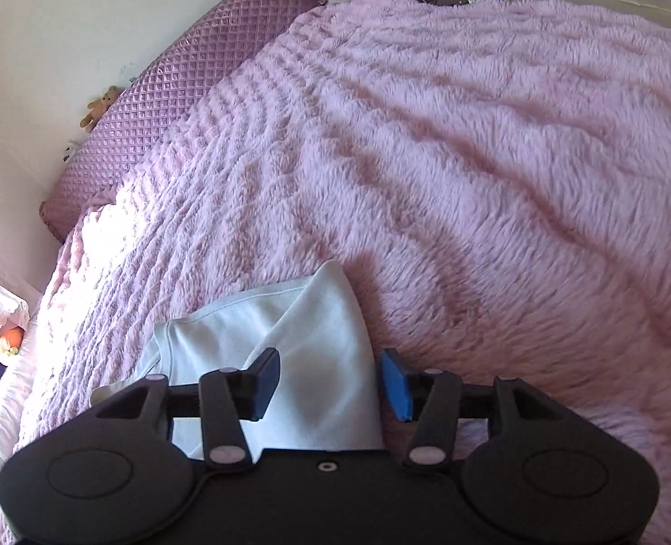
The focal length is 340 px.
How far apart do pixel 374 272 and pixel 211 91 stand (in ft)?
4.80

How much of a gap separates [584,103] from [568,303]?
0.476ft

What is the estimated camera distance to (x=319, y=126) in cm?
41.8

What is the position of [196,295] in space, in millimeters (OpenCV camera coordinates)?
(-141, 23, 324)

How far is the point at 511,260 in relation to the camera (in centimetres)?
14.0

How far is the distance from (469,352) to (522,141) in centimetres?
13.3

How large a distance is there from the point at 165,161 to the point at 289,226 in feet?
3.72

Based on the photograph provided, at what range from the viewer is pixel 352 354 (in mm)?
148

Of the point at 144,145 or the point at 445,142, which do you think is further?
the point at 144,145

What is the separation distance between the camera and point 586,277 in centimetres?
10.9

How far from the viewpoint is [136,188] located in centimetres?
119.3

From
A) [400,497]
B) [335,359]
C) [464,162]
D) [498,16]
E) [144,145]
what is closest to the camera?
[400,497]

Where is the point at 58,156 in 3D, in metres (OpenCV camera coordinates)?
(-1.730, -0.749, 1.495)

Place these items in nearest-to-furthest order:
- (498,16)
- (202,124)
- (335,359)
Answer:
(335,359), (498,16), (202,124)

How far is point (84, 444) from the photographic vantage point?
47 millimetres

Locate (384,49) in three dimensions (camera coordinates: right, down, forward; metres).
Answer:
(0.089, -0.398, 0.505)

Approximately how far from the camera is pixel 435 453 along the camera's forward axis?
57mm

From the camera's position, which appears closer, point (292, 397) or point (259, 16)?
point (292, 397)

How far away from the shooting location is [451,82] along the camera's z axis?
0.28m

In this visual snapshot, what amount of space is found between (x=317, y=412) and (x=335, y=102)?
0.45m

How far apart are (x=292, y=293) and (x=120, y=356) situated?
0.33 metres

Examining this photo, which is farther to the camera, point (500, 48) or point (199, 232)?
point (199, 232)

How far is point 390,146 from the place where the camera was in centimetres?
27.2
